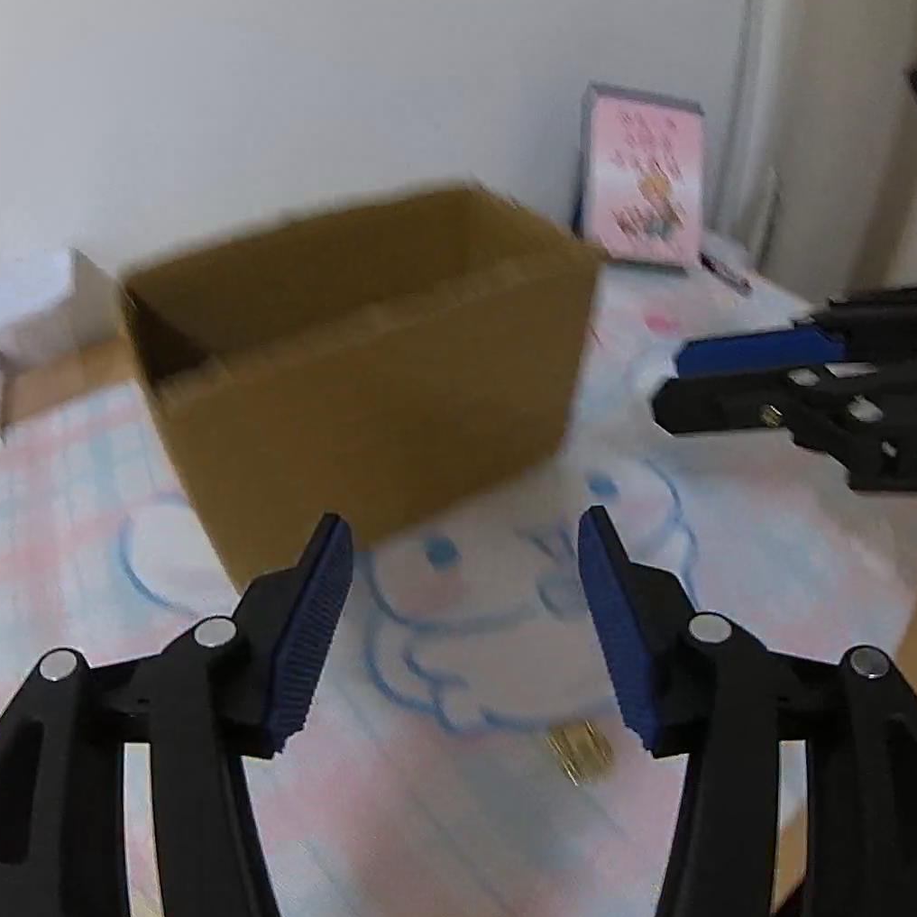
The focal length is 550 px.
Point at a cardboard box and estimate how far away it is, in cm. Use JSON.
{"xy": [374, 362], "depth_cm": 17.1}
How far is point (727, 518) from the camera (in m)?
0.254
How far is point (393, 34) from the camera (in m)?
0.376
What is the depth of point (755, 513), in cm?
25.7
